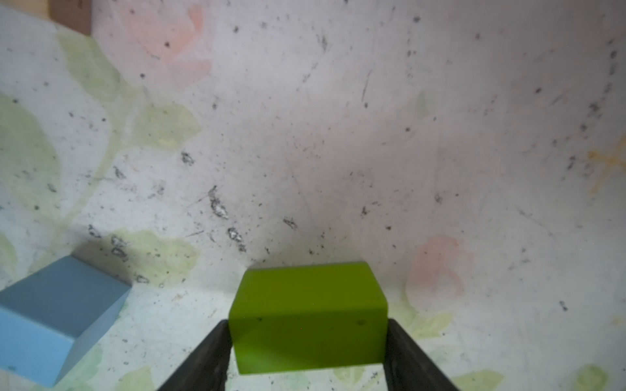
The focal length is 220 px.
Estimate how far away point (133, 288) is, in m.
0.109
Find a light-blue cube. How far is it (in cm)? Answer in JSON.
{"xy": [59, 308], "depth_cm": 8.5}
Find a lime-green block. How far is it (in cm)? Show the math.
Position in the image: (307, 316)
Edges: (228, 323), (387, 311)
Apparent size = sqrt((387 - 228)^2 + (323 - 311)^2) = 159 px
Real size ≈ 5.9 cm
Distance = focal length * real size / apparent size = 220 * 5.9 / 159 = 8.2 cm
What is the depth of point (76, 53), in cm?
8.0
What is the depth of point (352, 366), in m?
0.088
